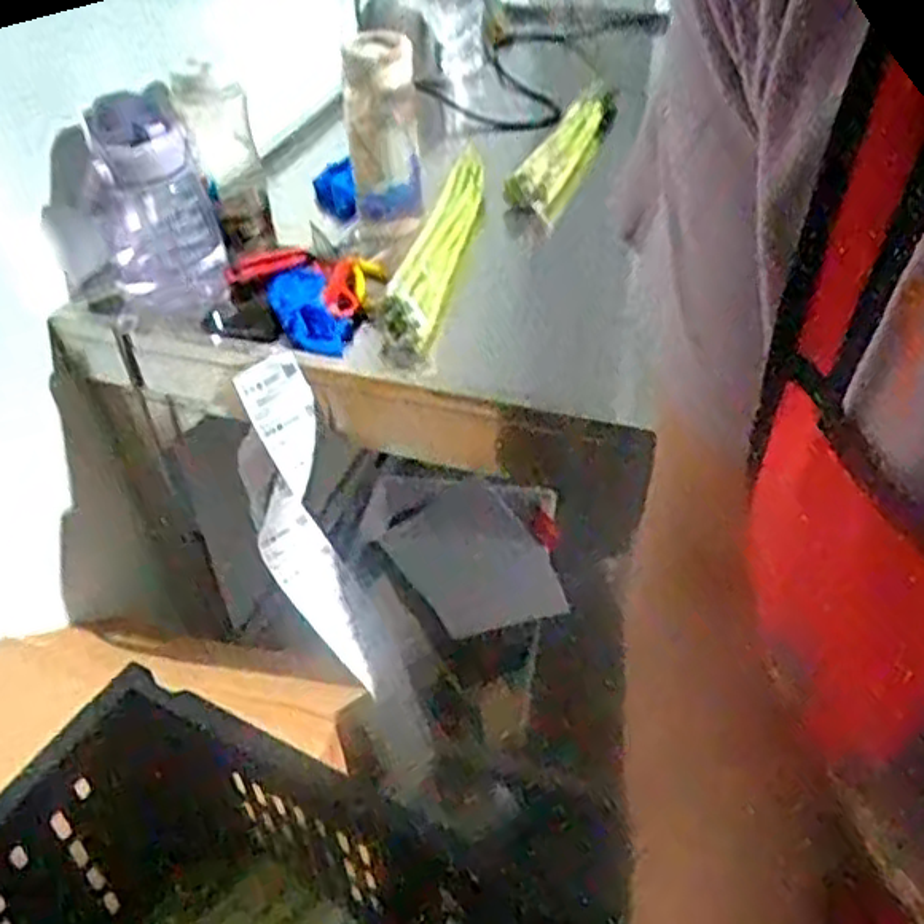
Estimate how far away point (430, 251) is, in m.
0.934
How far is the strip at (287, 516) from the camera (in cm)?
85.3
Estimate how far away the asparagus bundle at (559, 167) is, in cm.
117.1
